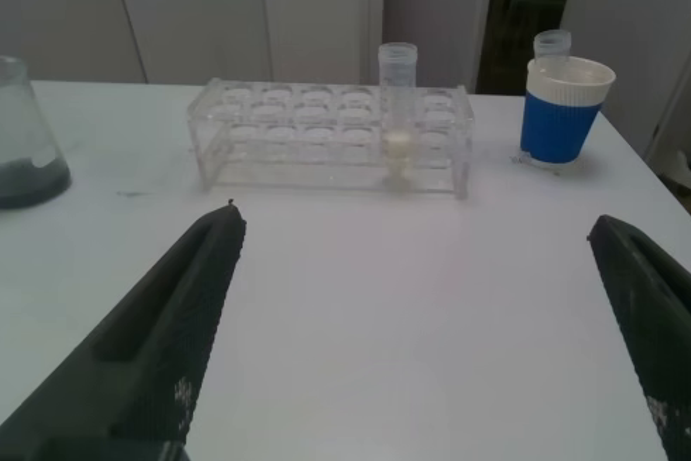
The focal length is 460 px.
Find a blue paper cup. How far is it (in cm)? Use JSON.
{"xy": [566, 99], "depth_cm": 40.2}
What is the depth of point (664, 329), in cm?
8.9
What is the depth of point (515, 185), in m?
0.430
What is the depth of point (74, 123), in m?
0.507
